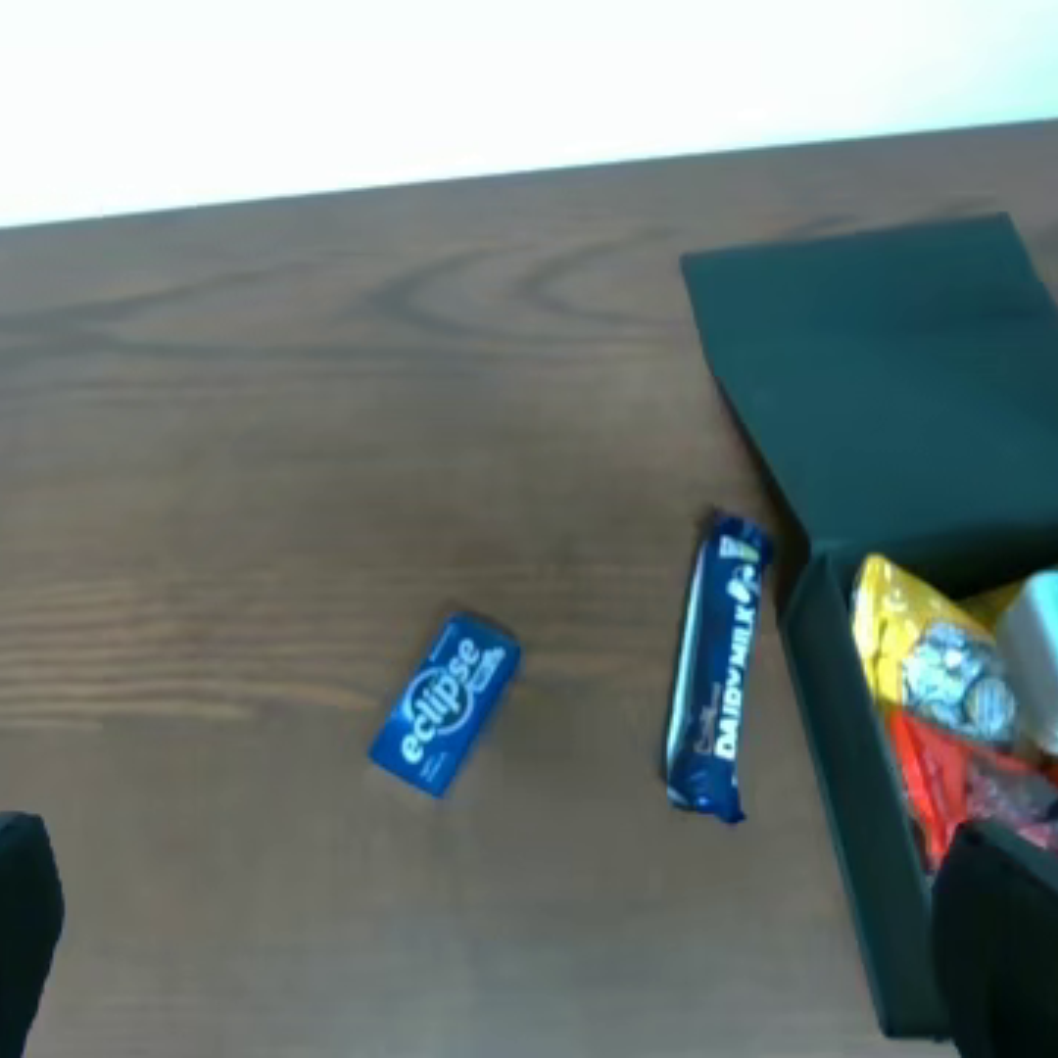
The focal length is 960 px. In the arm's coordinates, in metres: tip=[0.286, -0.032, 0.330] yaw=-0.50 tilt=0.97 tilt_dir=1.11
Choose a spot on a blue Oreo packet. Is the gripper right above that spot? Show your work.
Blue Oreo packet: at (456, 689)
Going straight down, the gripper lands at: (534, 1013)
Offset right in the image ≈ -0.033 m
Offset up in the image ≈ 0.133 m
Image right, in the arm's axes = (cos(yaw), sin(yaw)) = (cos(-0.50), sin(-0.50)) = (0.878, -0.479)
Image up, in the arm's axes = (-sin(yaw), cos(yaw)) = (0.479, 0.878)
Move = offset right × image right + offset up × image up = -0.033 × (0.878, -0.479) + 0.133 × (0.479, 0.878) = (0.035, 0.133) m
New position = tip + move = (0.286, -0.032) + (0.035, 0.133) = (0.321, 0.101) m
Length of the move = √(0.035² + 0.133²) = 0.138 m
Lined up (within 0.02 m)? 0.138 ≥ 0.02, so no
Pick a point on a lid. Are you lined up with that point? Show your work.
Lid: at (953, 421)
Going straight down, the gripper lands at: (534, 1013)
Offset right in the image ≈ 0.211 m
Offset up in the image ≈ 0.258 m
Image right, in the arm's axes = (cos(yaw), sin(yaw)) = (cos(-0.50), sin(-0.50)) = (0.878, -0.479)
Image up, in the arm's axes = (-sin(yaw), cos(yaw)) = (0.479, 0.878)
Move = offset right × image right + offset up × image up = 0.211 × (0.878, -0.479) + 0.258 × (0.479, 0.878) = (0.309, 0.125) m
New position = tip + move = (0.286, -0.032) + (0.309, 0.125) = (0.595, 0.093) m
Length of the move = √(0.309² + 0.125²) = 0.333 m
Lined up (within 0.02 m)? 0.333 ≥ 0.02, so no
